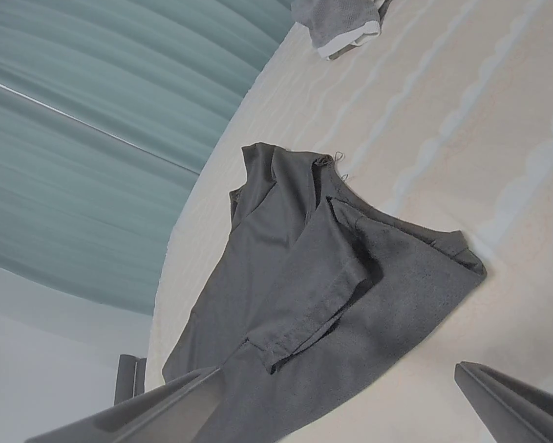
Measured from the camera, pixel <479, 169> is 11.8 cm away.
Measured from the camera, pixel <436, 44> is 19.0 cm away.
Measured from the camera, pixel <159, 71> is 138.1 cm away.
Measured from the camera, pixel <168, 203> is 187.2 cm away.
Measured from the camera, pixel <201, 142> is 166.6 cm away.
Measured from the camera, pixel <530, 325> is 6.9 cm away.
